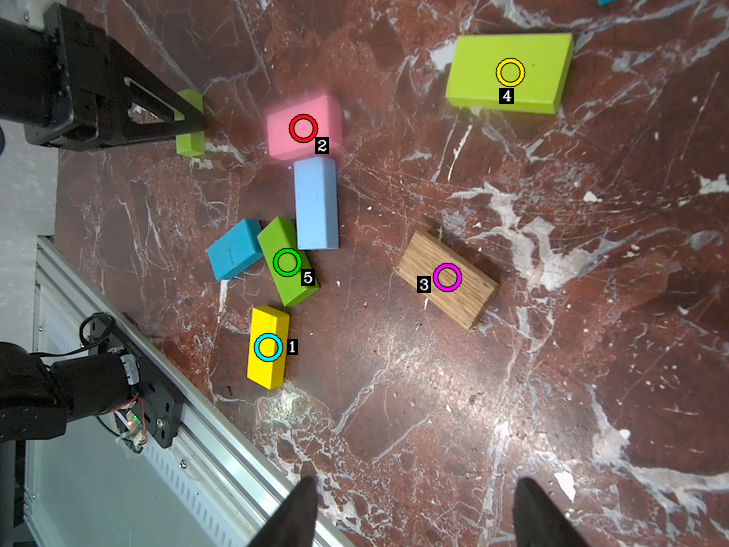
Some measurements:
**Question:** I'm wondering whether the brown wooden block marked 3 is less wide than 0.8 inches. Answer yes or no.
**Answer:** no

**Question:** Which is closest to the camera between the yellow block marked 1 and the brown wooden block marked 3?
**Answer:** the brown wooden block

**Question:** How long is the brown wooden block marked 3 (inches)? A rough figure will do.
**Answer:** 2 inches

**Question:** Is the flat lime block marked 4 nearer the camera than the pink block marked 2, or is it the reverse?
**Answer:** the flat lime block

